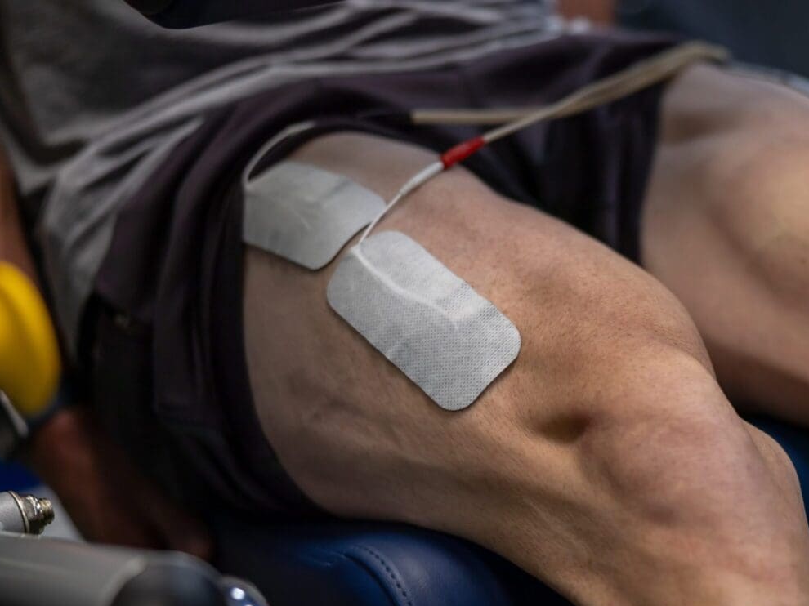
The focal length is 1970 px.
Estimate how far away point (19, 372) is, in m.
0.96
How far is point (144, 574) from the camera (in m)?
0.73
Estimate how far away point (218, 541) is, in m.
1.04
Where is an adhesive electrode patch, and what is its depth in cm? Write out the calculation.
Position in the image: (422, 318)
Endpoints: (346, 254), (495, 378)
Span in the image = sqrt((495 - 346)^2 + (378 - 254)^2) = 194 px
Actual span ≈ 9.0 cm
Distance = focal length * actual span / span in the image = 1970 * 9.0 / 194 = 91.4 cm
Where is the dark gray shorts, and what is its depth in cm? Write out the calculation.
Position in the image: (203, 249)
Endpoints: (91, 386), (669, 37)
Span in the image = sqrt((669 - 91)^2 + (386 - 37)^2) = 675 px
Actual span ≈ 35.4 cm
Distance = focal length * actual span / span in the image = 1970 * 35.4 / 675 = 103.3 cm
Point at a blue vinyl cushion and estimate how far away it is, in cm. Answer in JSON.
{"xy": [488, 597], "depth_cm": 90.8}
